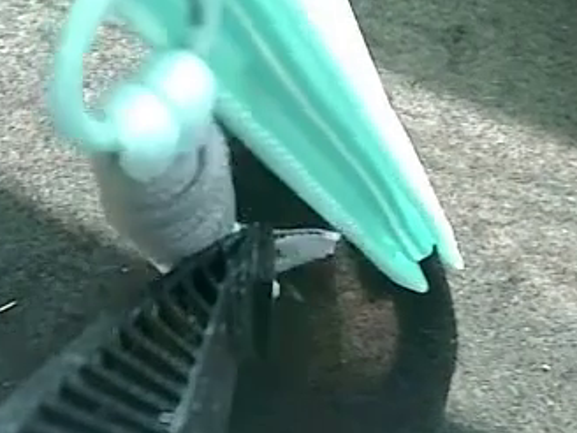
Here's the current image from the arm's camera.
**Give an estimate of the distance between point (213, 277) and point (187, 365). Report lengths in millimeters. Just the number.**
20

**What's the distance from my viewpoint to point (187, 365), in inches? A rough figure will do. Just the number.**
4

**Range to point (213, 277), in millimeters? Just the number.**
123

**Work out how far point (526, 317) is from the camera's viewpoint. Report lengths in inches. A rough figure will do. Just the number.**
9

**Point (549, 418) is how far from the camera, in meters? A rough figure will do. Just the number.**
0.23

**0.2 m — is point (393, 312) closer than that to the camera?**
no

